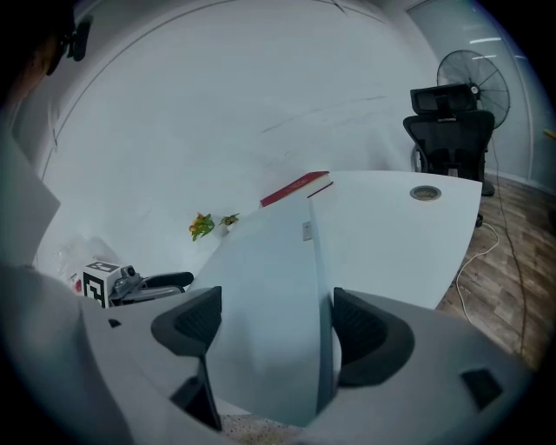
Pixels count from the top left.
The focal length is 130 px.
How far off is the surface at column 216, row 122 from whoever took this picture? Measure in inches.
Roughly 17.3 inches
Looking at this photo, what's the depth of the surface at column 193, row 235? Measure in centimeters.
Roughly 48.4 centimeters
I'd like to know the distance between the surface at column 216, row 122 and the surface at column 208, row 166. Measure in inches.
Roughly 7.7 inches
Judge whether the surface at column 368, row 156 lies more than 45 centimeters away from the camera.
Yep
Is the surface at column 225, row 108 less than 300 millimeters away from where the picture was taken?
Nope
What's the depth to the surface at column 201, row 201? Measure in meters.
Roughly 0.528 meters
